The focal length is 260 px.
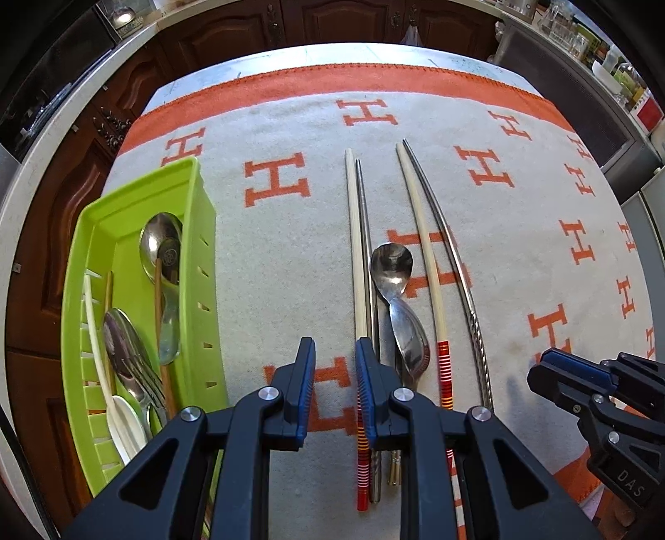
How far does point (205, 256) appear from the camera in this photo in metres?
0.137

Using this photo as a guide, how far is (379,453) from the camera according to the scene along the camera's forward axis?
0.386 feet

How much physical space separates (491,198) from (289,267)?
16.4cm

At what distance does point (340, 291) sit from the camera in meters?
0.147

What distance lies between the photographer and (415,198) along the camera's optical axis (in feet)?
0.532

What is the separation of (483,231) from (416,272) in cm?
6.5

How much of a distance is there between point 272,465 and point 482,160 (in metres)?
0.278

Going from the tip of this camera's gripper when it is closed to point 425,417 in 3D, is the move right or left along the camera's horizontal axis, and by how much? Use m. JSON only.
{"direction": "right", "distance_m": 0.029}

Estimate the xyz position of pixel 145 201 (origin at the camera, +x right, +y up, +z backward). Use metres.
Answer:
(-0.131, 0.057, -0.140)

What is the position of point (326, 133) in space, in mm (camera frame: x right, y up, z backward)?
(-4, 122, -185)

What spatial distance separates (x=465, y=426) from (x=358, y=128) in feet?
0.705

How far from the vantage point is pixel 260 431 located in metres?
0.063

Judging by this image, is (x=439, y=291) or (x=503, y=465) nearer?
(x=503, y=465)

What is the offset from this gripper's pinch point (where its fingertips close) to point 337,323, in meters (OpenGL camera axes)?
(0.004, 0.011, -0.011)

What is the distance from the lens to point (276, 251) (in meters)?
0.155

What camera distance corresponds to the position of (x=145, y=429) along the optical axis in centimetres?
11.0

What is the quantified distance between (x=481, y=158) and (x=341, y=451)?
248 millimetres

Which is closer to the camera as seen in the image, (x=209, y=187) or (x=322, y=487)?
(x=322, y=487)

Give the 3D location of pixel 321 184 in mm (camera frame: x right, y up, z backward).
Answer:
(-6, 68, -169)

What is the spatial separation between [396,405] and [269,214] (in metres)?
0.138

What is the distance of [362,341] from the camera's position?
0.117 meters

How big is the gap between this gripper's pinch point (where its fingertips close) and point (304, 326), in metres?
0.021

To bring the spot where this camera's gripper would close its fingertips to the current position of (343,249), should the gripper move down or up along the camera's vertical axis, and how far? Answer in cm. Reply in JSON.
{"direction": "up", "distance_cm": 5.4}

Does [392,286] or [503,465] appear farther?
[392,286]

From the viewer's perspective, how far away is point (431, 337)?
13.8cm

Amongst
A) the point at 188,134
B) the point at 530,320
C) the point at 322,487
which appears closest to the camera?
the point at 322,487

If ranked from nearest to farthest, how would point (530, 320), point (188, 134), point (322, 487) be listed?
point (322, 487) < point (530, 320) < point (188, 134)
